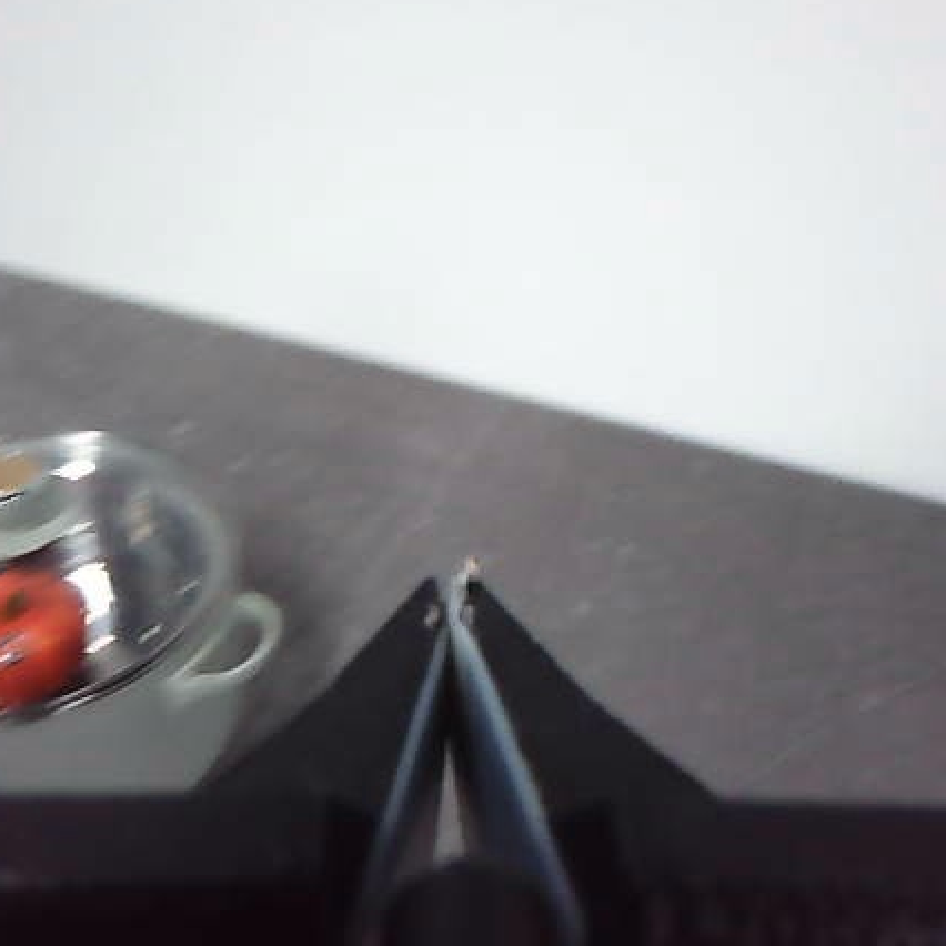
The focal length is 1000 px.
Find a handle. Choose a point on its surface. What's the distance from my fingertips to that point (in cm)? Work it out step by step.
Where the fingertips would meet: pixel (449, 603), depth ~ 13.4 cm
Handle: pixel (238, 651), depth ~ 57.1 cm
Forward = object depth - fingertip depth = 57.1 - 13.4 = 43.7 cm
Right of the fingertips ~ -12.1 cm
Down from the fingertips ~ 11.2 cm
Total distance = sqrt(forward**2 + right**2 + down**2) = sqrt(43.7**2 + (-12.1)**2 + 11.2**2) = 46.7 cm
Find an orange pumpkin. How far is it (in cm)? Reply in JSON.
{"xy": [12, 636], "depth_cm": 56.0}
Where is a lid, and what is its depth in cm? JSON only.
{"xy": [5, 578], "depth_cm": 58.2}
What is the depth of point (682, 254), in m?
0.87
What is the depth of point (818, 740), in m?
0.66
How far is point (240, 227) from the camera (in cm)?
102.6
